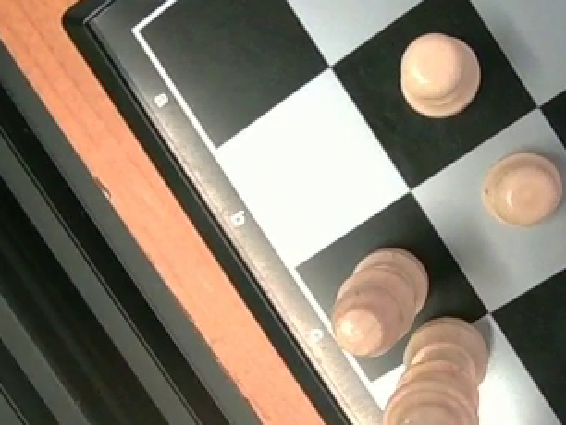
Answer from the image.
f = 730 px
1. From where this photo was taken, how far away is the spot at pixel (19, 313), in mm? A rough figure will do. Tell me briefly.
211 mm or so.
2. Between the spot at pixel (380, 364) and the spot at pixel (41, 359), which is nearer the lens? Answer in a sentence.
The spot at pixel (380, 364) is the nearer one.
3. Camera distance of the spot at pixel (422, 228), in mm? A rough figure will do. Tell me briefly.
Around 155 mm.
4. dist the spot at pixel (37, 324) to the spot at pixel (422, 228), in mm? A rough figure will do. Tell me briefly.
About 118 mm apart.
